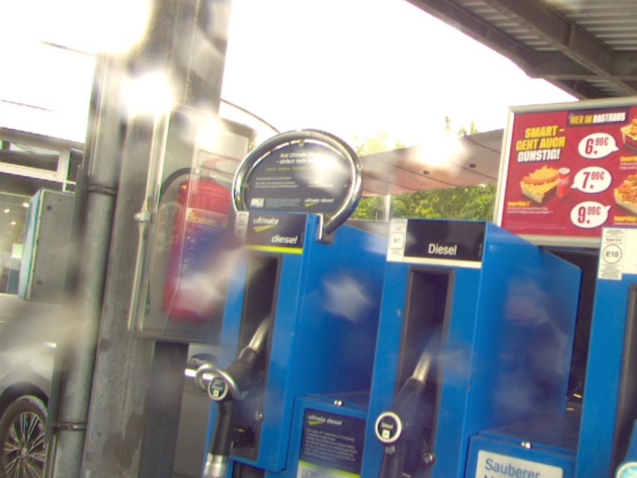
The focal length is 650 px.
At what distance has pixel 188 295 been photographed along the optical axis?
180 cm

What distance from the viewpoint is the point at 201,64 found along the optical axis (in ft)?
6.73

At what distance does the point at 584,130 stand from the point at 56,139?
14455 mm

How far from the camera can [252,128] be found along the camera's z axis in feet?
6.64

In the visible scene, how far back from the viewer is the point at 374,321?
1.53m

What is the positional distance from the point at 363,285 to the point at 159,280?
736 mm

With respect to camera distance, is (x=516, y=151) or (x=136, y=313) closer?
(x=516, y=151)

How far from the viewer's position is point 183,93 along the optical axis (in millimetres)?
2063

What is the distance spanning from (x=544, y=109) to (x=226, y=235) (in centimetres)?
79

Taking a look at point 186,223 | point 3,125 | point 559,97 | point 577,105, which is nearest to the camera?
point 577,105

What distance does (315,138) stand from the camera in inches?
57.7

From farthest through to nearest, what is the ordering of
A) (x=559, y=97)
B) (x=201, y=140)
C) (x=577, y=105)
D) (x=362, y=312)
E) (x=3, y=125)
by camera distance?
(x=3, y=125), (x=201, y=140), (x=362, y=312), (x=559, y=97), (x=577, y=105)

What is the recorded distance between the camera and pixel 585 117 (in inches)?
48.6

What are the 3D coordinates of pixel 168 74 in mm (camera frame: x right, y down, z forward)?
(-455, -480, 2135)

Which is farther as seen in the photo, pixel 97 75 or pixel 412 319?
pixel 97 75

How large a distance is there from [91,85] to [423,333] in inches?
53.7

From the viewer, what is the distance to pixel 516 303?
4.01 feet

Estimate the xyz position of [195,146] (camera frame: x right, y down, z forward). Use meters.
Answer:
(-0.36, -0.26, 2.04)

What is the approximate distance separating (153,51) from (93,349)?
2.10m

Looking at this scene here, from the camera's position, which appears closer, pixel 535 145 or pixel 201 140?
pixel 535 145

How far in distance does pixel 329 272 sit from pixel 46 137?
14.1 m

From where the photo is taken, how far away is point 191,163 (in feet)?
6.52

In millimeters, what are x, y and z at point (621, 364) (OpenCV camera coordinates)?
(937, 373, 1914)
